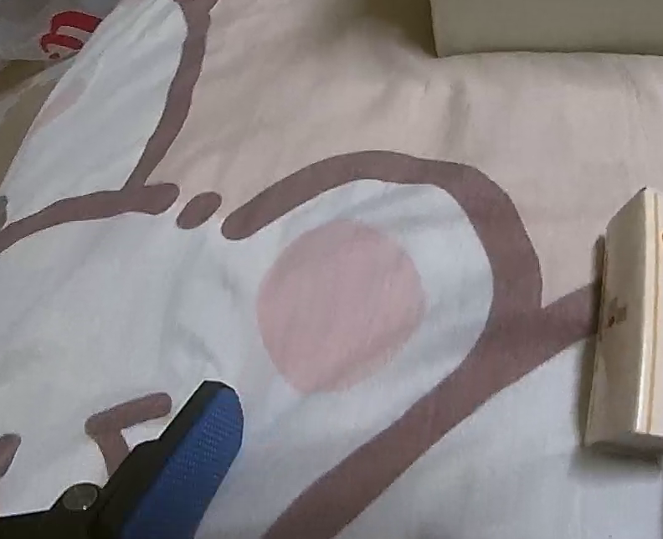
> distance camera point (x=339, y=260)
1) 1182 millimeters
2) 268 millimeters
3) 563 millimeters
4) 128 millimeters
4
> From the camera's point of view, is point (x=495, y=524) more than 40 millimeters away?
1) No
2) Yes
2
> What's the z-distance of point (x=70, y=164) from the camera?
1) 279 millimeters
2) 181 millimeters
3) 431 millimeters
2
> What's the depth of point (x=429, y=480) in this frame?
1) 47 millimeters
2) 97 millimeters
2
> Estimate the distance between the camera and point (x=654, y=299).
1) 151 millimeters
2) 85 millimeters
2
